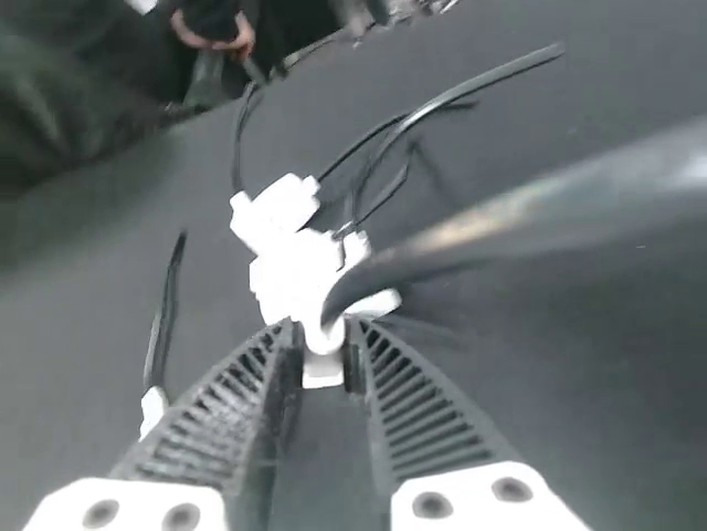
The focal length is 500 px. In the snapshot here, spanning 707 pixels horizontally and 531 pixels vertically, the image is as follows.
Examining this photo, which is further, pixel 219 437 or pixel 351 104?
pixel 351 104

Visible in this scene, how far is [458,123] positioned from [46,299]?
0.324 m

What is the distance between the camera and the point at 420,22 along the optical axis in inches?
15.49

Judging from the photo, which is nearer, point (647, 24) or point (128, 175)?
point (647, 24)

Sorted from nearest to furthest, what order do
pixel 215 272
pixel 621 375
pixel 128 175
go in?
pixel 621 375
pixel 215 272
pixel 128 175

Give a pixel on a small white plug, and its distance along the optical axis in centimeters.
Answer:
[323, 366], 13.2 centimeters

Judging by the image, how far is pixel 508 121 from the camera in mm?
316

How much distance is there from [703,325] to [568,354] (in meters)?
0.058

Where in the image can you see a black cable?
[463, 220]

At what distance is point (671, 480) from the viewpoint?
0.650ft

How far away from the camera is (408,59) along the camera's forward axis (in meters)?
0.377

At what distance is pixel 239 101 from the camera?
0.422m

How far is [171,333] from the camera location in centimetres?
32.1

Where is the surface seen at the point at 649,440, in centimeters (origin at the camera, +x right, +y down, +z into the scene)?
(12.5, 7.5, 20.7)

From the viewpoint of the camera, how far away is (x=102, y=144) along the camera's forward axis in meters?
0.439

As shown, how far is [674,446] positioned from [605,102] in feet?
0.637

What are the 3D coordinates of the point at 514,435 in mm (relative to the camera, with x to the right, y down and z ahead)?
(75, 79, 226)

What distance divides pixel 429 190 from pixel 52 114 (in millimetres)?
308

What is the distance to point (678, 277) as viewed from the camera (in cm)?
23.5
